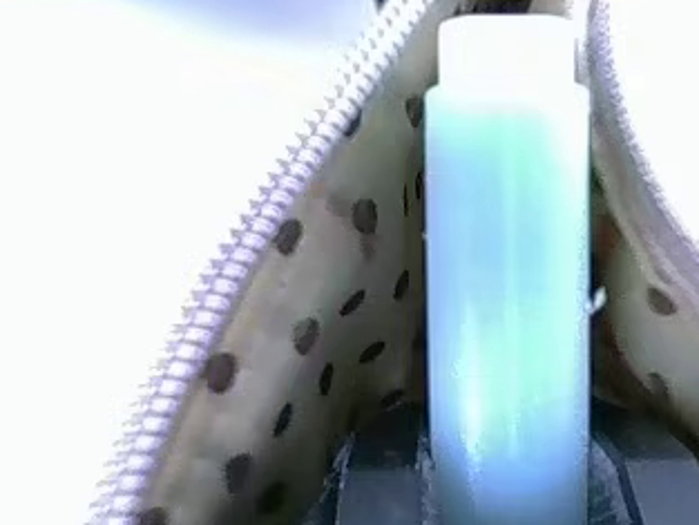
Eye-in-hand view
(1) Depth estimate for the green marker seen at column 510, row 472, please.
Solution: Its depth is about 74 mm.
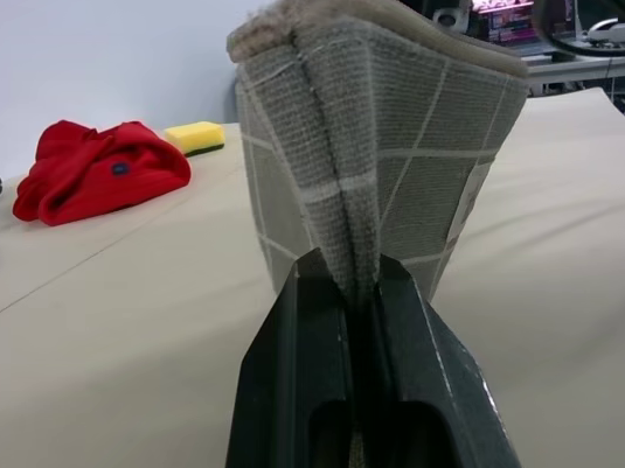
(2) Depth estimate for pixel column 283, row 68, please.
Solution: Its depth is about 66 mm.
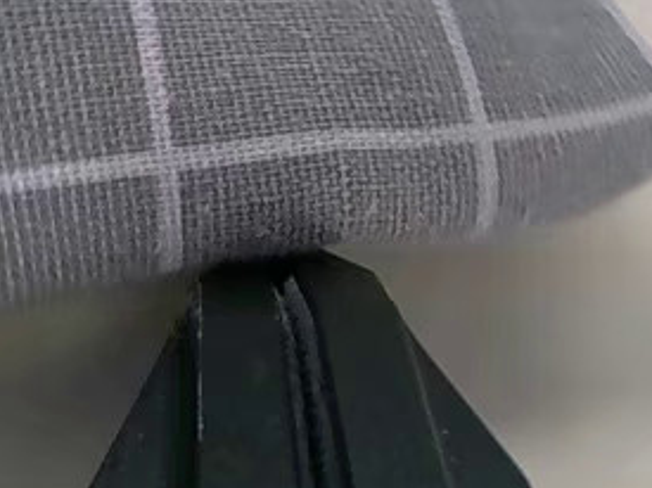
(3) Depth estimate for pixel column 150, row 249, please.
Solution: Its depth is about 79 mm.
